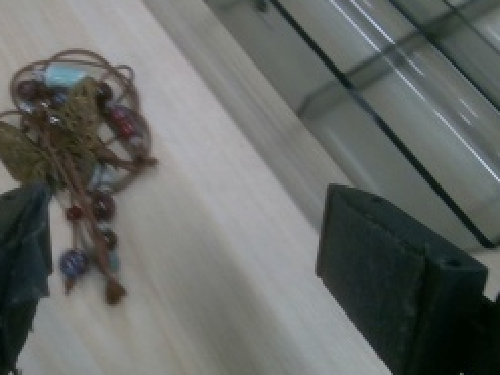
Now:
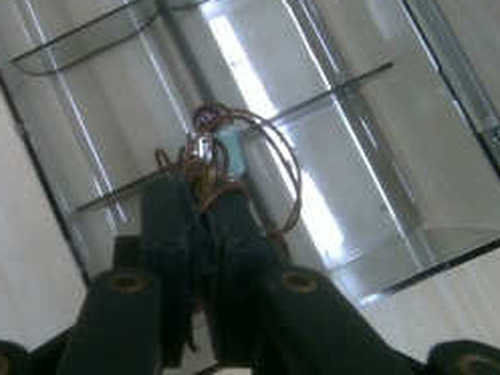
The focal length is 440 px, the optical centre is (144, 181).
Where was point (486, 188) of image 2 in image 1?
out of view
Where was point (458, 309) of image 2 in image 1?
out of view
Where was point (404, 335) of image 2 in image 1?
out of view
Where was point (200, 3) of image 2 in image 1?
out of view
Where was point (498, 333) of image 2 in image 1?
out of view
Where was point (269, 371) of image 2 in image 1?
on the gripper
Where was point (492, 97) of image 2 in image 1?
out of view
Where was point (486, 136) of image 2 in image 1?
out of view
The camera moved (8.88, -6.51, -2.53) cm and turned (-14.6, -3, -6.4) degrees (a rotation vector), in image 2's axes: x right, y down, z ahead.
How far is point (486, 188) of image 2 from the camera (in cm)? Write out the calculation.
Same point in image 1: out of view, so can't triangulate
Depth by eye ≈ 16.3 cm
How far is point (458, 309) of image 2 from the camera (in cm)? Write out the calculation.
Same point in image 1: out of view, so can't triangulate
Depth by eye ≈ 16.4 cm
